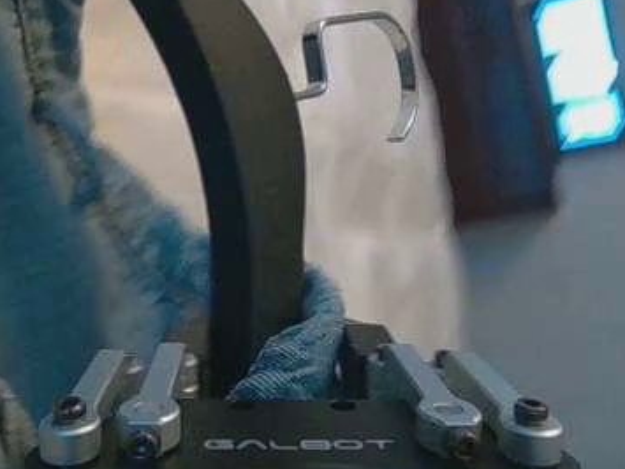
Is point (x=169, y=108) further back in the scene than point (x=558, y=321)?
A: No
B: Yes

A

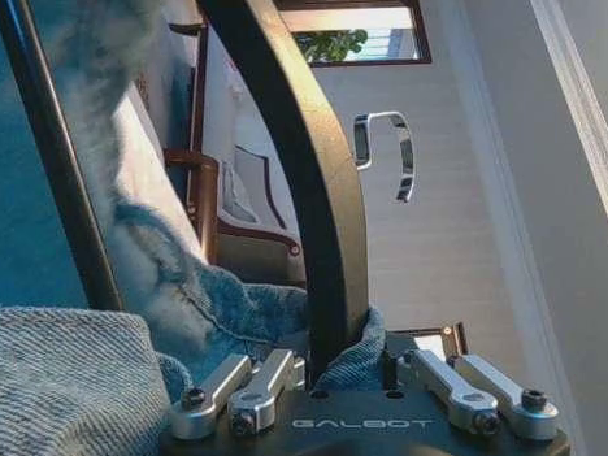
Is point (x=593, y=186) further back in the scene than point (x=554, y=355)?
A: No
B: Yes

A

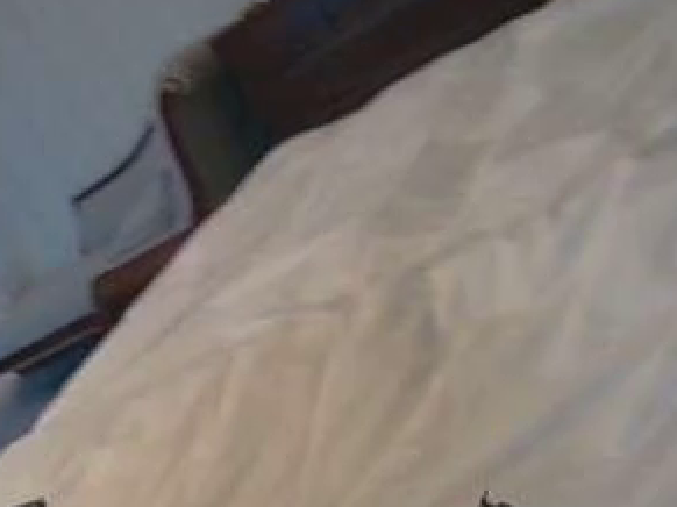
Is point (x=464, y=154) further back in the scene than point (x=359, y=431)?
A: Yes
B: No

A

